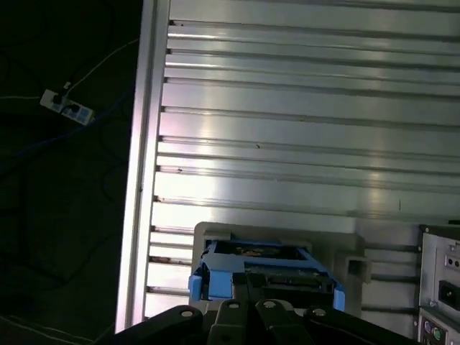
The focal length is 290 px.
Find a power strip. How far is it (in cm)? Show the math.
Pixel: (83, 116)
Edges: (42, 96), (92, 119)
Span in the image = √((92 − 42)² + (119 − 96)²) = 55 px
True span ≈ 24.0 cm
Depth = focal length × true span / span in the image = 290 × 24.0 / 55 = 126.5 cm
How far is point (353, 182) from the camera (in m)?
0.369
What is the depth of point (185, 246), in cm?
37.4
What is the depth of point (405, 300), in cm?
36.0
